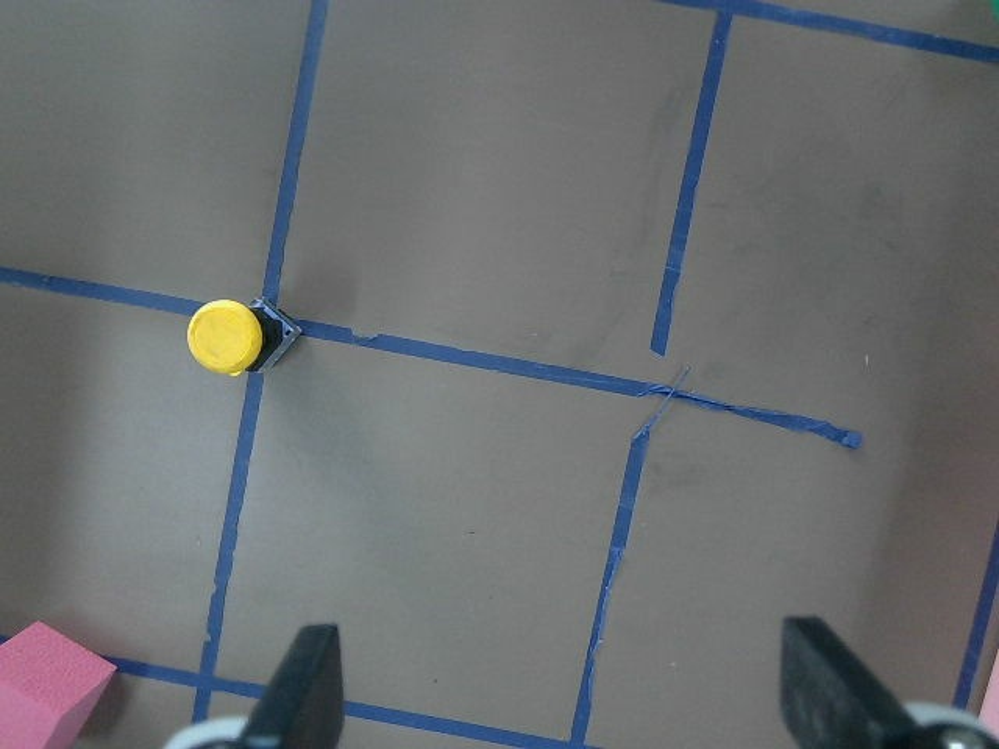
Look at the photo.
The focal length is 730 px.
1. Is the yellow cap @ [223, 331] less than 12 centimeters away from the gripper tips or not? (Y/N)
N
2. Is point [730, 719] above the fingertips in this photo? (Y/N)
N
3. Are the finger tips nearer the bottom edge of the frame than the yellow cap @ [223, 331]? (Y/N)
Y
